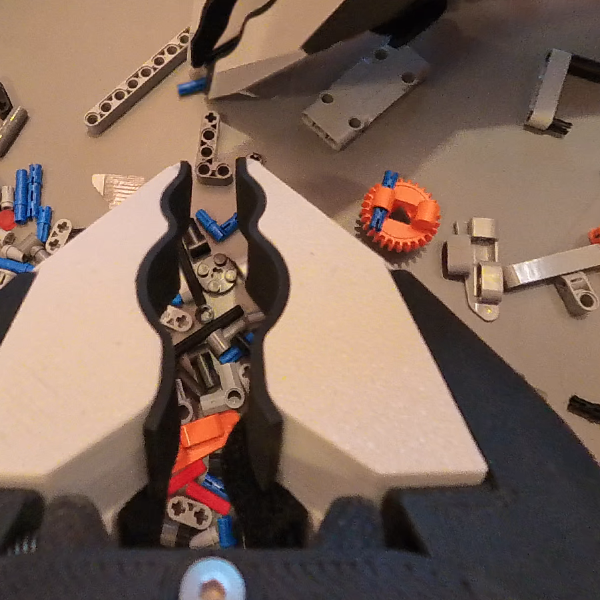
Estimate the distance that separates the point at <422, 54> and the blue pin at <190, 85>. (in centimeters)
About 10.6 centimeters.

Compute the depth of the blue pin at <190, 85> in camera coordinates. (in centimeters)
About 22.2 centimeters.

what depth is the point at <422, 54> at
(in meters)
About 0.240 meters.

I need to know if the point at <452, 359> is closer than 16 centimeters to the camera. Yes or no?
Yes.

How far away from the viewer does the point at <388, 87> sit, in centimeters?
About 22.7 centimeters.

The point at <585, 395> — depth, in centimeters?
About 21.6 centimeters.

